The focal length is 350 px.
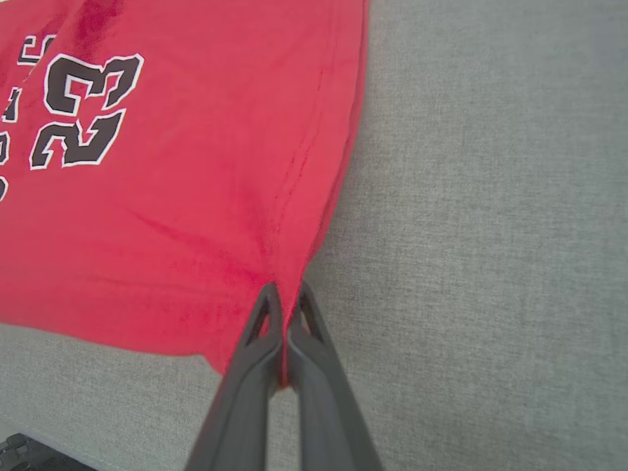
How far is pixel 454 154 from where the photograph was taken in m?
0.152

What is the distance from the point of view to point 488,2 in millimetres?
173

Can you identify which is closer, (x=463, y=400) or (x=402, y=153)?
(x=463, y=400)

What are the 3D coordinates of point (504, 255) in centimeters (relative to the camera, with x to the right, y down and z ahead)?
(7.1, 0.8, 13.6)

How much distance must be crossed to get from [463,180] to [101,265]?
6.94 inches

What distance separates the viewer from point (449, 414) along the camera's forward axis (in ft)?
0.416

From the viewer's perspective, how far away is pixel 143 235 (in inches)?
6.74

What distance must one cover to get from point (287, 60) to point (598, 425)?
201mm

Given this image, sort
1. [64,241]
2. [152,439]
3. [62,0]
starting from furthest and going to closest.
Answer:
[62,0], [64,241], [152,439]

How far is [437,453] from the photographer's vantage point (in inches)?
4.88

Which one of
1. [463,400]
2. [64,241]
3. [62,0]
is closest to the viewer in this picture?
[463,400]

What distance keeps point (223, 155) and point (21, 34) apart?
235 millimetres

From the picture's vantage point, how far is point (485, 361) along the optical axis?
12.8 centimetres

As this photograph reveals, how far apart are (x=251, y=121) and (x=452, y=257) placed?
116 mm

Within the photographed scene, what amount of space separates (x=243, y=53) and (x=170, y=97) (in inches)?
1.92

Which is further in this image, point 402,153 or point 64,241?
point 64,241

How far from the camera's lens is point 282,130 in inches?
6.69

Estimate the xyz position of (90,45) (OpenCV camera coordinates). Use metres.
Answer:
(-0.151, -0.129, 0.226)

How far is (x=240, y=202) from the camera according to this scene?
163mm

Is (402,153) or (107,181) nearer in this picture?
(402,153)

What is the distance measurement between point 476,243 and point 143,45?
0.737 feet

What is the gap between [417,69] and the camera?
16.8 centimetres

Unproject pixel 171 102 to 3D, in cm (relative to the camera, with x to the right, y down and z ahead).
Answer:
(-8.2, -7.6, 19.7)
